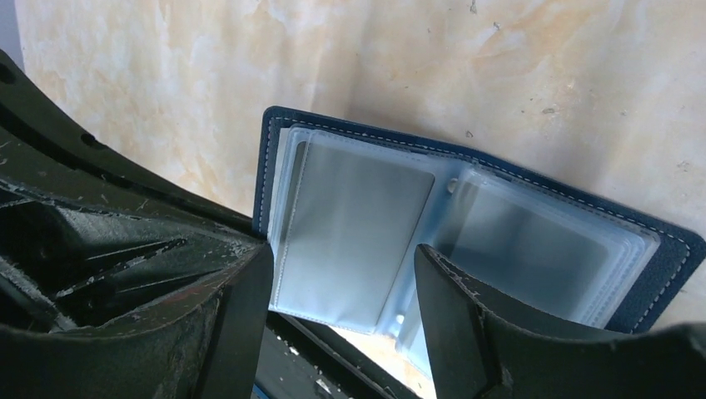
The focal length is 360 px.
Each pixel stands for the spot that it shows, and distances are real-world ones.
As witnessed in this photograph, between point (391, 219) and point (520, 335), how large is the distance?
0.283ft

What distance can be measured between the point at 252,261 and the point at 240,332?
0.025m

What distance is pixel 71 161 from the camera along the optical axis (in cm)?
12.7

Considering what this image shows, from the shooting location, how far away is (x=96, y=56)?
0.314 metres

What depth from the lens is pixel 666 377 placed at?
36 mm

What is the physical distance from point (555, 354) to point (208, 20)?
242 mm

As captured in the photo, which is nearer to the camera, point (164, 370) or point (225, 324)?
point (164, 370)

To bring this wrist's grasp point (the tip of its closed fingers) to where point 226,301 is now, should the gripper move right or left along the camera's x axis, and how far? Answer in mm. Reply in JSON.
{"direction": "left", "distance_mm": 28}

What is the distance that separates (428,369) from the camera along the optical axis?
6.12 inches

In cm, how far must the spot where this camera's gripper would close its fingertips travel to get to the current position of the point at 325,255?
0.9

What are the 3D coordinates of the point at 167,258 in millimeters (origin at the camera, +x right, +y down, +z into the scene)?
(-76, 23, 146)

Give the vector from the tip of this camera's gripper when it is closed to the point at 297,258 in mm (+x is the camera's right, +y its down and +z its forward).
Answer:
(-20, 4, 5)

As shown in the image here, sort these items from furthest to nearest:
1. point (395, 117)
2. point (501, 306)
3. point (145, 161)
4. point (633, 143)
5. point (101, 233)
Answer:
point (145, 161)
point (395, 117)
point (101, 233)
point (633, 143)
point (501, 306)

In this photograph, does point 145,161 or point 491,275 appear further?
point 145,161

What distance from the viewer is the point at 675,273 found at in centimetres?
11.1

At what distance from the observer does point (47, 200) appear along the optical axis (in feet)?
0.368

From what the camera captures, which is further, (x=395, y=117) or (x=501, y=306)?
(x=395, y=117)

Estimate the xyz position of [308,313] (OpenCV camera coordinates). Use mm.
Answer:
(-21, 51, 165)

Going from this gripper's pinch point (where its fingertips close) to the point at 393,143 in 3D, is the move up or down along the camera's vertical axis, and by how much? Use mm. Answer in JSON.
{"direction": "up", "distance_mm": 43}

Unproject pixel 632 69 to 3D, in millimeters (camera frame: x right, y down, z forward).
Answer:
(85, -40, 108)

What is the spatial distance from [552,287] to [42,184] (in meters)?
0.171

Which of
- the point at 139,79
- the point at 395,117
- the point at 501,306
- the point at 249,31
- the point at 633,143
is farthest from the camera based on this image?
the point at 139,79

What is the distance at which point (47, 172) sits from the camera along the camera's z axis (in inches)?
4.57

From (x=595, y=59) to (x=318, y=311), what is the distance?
142mm

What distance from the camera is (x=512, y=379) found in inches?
2.44

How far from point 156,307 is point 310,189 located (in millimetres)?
72

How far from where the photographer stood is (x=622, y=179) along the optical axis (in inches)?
4.55
